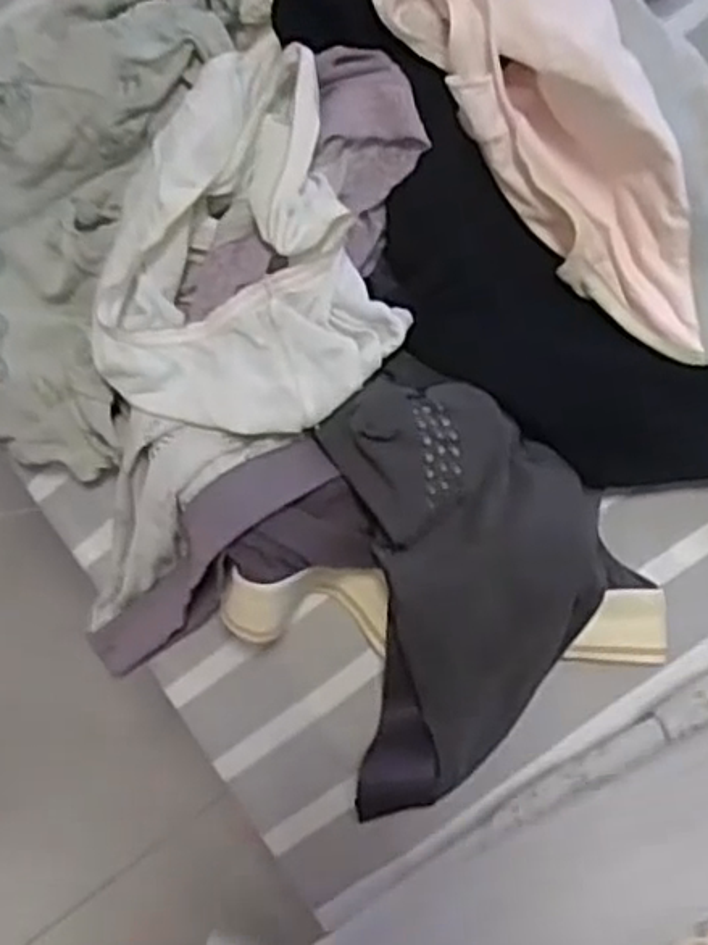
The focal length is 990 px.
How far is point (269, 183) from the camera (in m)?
0.41
